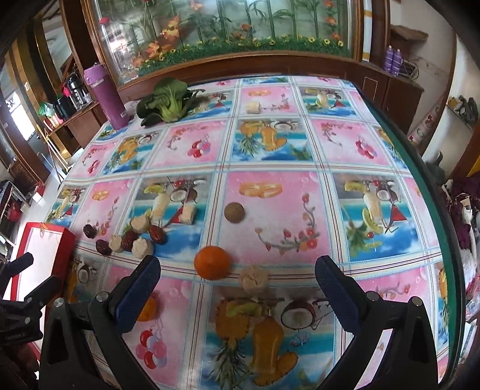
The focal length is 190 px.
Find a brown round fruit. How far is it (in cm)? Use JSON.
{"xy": [234, 211], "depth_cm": 20.0}
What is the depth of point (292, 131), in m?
0.300
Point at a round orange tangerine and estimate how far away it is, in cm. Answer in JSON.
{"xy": [212, 262], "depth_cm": 16.3}
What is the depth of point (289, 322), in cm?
14.2
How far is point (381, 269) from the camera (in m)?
0.150
